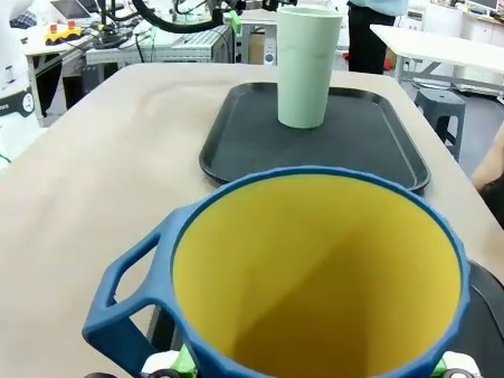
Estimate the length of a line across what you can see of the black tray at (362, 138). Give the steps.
Real size ≈ 27.0 cm
Edges: (210, 131), (411, 140)
Size in the image = √((411 − 210)² + (140 − 131)²) = 201 px
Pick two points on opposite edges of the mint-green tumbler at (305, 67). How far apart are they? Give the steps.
Real size ≈ 7.0 cm
Edges: (278, 66), (331, 69)
Size in the image = √((331 − 278)² + (69 − 66)²) = 53 px
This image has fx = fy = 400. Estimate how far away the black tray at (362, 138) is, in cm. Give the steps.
Distance = focal length × real size / size in the image = 400 × 27.0 / 201 = 53.7 cm
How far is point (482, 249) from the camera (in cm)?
36.9
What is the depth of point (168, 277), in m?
0.090
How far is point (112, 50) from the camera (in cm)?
154.1
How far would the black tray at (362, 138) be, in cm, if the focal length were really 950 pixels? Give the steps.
Distance = focal length × real size / size in the image = 950 × 27.0 / 201 = 127.6 cm
